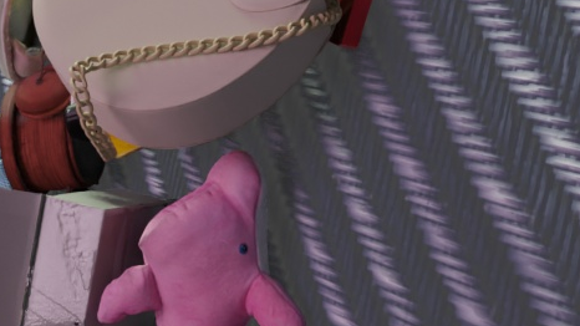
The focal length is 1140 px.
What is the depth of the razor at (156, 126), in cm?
98.6
